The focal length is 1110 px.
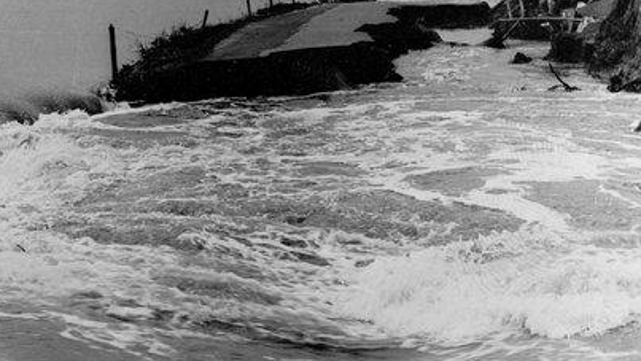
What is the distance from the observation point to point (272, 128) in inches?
734

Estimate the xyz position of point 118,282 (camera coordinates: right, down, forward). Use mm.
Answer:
(-1796, 908, 9810)

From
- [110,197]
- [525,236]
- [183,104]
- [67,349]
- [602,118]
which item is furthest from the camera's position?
[183,104]

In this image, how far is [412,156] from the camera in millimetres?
15773

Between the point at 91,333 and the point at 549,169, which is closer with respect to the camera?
the point at 91,333

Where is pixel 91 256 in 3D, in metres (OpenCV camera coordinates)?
(-2.23, 0.75, 10.70)

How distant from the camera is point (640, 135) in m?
16.6

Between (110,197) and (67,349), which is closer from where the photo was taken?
(67,349)

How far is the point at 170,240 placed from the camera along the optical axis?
11.4 m

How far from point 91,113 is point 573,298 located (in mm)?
15155

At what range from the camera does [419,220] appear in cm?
1235

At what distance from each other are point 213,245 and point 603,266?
149 inches

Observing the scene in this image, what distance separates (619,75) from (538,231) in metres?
11.1

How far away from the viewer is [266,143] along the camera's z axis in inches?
676

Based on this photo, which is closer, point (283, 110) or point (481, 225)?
point (481, 225)

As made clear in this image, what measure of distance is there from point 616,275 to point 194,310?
3.55 m

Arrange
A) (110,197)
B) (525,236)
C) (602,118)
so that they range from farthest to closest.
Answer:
1. (602,118)
2. (110,197)
3. (525,236)

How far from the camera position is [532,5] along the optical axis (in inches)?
1455

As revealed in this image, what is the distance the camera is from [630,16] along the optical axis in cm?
2296

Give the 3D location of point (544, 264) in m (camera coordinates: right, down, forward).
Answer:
(2.03, 0.76, 10.38)

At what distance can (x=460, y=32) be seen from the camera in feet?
123

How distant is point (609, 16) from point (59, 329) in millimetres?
18183

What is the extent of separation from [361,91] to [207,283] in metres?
13.4
